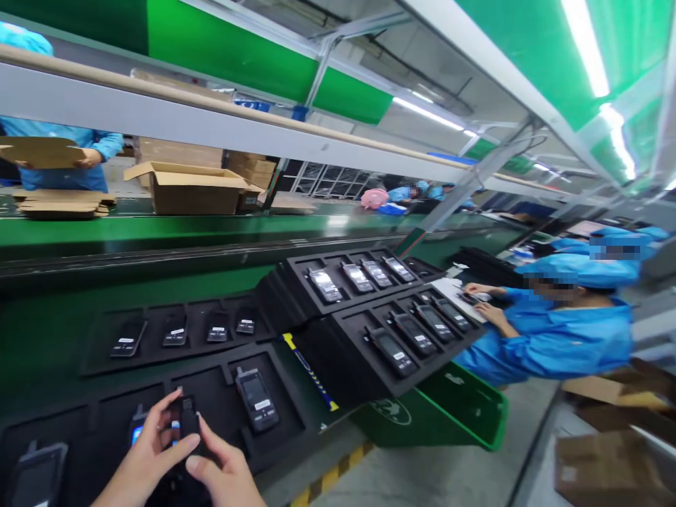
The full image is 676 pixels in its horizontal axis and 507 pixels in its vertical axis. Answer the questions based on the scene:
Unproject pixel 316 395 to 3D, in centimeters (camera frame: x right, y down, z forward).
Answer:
(-5.7, 48.5, 61.2)

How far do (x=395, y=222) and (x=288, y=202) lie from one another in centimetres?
189.0

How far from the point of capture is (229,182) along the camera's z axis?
1.062 metres

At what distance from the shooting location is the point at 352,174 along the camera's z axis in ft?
16.774

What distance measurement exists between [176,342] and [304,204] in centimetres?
154.5

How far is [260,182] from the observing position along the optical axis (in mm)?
3462

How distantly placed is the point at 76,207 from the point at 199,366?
1184 mm

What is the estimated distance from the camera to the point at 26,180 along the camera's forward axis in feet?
2.362

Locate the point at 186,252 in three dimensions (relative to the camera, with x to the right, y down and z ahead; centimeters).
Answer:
(-66.5, -0.4, 85.6)

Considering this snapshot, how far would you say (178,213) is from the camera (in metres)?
1.075

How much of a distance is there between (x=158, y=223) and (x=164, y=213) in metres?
0.099

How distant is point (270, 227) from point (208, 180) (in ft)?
2.528

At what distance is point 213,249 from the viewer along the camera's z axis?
0.963m

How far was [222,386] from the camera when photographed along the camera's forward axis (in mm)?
410

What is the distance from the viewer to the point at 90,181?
2.905 ft

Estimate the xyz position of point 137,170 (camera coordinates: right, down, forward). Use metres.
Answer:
(-1.049, -0.607, 0.909)

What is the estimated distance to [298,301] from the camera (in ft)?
2.072
